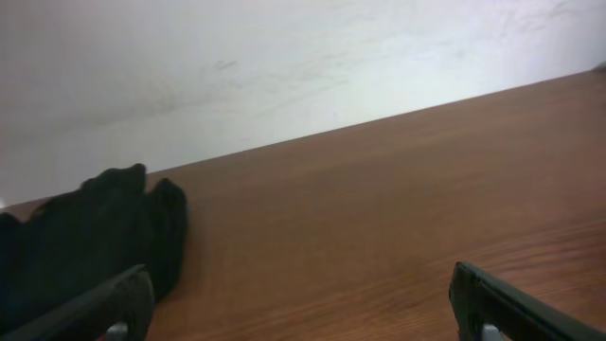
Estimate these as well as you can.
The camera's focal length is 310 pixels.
How far left/right must the TCP travel to sit in line with the dark garment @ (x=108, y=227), in cm? Digits only. Count right as positive.
-19.9
Question for the scene: gripper goes 26 centimeters ahead in its facing direction — is the dark garment still beyond it?
No.
